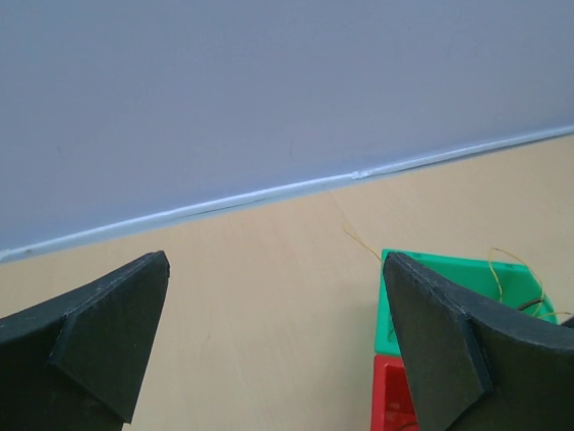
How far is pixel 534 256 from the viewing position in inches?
19.49

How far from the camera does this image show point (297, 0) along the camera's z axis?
1.521 ft

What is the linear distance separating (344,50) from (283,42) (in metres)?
0.085

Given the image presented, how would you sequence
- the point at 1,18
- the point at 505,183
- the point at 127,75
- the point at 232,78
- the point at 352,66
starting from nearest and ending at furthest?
the point at 1,18
the point at 127,75
the point at 232,78
the point at 352,66
the point at 505,183

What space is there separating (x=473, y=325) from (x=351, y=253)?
436mm

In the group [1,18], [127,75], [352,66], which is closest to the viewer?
[1,18]

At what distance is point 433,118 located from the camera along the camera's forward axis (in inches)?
25.08

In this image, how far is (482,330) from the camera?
0.251 ft

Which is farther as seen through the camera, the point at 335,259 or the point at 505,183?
the point at 505,183

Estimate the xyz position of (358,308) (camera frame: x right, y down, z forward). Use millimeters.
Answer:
(81, 104, 448)

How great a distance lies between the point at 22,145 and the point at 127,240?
17.1 cm

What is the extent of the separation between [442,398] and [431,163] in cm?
62.5

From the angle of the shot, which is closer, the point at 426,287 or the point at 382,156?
the point at 426,287

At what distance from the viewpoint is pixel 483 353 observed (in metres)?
0.076

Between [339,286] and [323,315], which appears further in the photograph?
[339,286]

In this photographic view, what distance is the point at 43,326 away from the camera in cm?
8.0

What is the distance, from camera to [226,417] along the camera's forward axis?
0.364 metres

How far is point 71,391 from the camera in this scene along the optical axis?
0.285ft

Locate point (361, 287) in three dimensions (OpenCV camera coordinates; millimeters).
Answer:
(88, 85, 469)

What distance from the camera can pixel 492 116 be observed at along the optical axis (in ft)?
2.208

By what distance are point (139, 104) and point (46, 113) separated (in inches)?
4.11

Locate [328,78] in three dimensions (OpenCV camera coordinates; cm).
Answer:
(5.6, -18.5, 53.9)

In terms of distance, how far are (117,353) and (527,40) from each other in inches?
27.80
